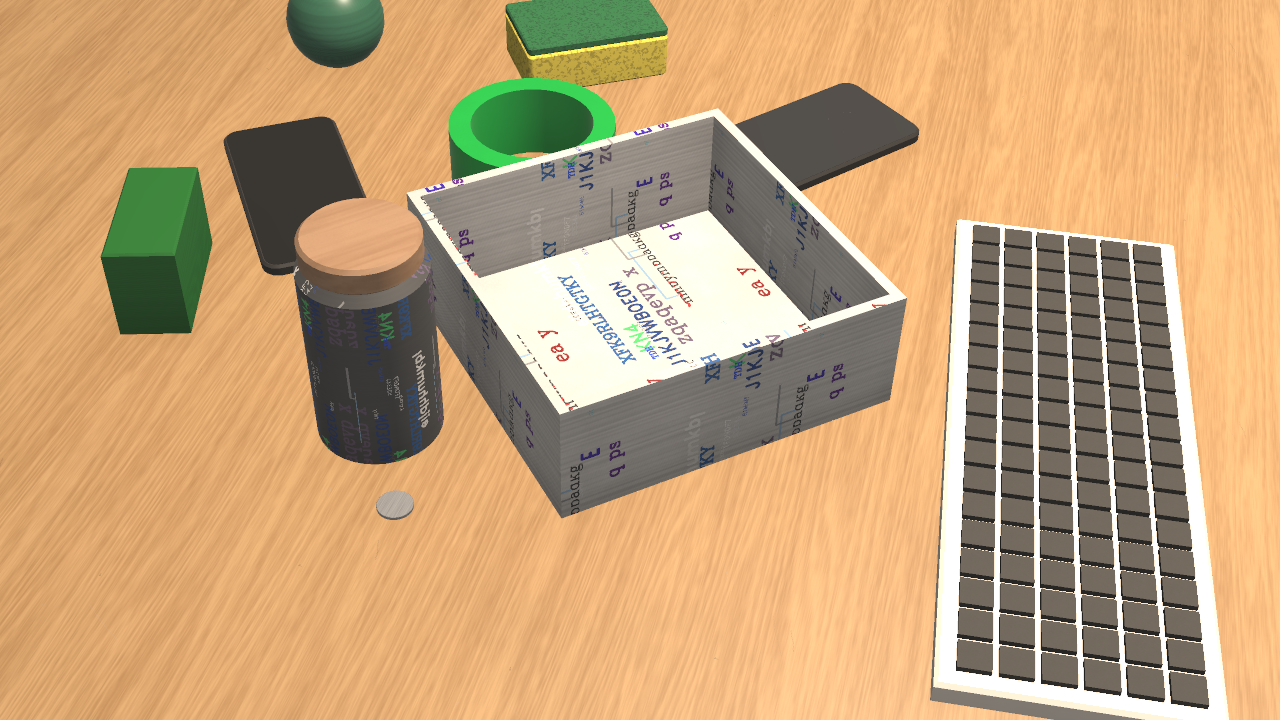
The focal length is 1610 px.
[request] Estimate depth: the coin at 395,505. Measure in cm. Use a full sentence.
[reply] Along the camera's viewing axis, the coin at 395,505 is 81.1 cm out.
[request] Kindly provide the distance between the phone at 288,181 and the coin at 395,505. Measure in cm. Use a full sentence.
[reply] Going straight from the phone at 288,181 to the coin at 395,505 covers 28.7 cm.
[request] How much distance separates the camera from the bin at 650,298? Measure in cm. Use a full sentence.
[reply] The estimated depth of the bin at 650,298 from the camera is 93.7 cm.
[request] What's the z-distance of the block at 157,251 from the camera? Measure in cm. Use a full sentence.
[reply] The estimated depth of the block at 157,251 from the camera is 87.2 cm.
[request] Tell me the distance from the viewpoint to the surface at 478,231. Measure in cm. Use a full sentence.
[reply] In camera coordinates, the surface at 478,231 has a depth of 92.6 cm.
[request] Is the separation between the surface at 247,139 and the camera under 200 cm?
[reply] Yes
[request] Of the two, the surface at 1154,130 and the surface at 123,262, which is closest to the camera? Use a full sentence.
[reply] Of the surface at 1154,130 and the surface at 123,262, the shallower in depth is the surface at 123,262.
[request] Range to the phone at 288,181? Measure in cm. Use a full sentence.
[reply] The phone at 288,181 lies at roughly 100.8 cm from the camera.
